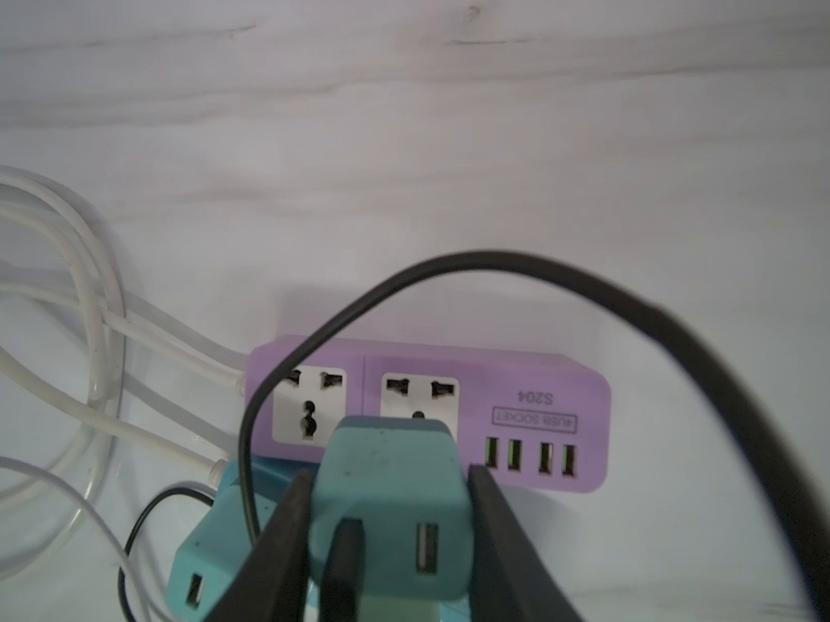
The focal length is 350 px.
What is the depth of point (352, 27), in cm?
18.0
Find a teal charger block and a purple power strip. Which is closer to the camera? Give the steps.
Teal charger block: at (390, 480), depth ≈ 8.9 cm
Purple power strip: at (532, 398), depth ≈ 14.4 cm
Comparison: 8.9 < 14.4
Closer to the camera: teal charger block
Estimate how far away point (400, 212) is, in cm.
17.8
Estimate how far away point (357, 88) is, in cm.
18.0
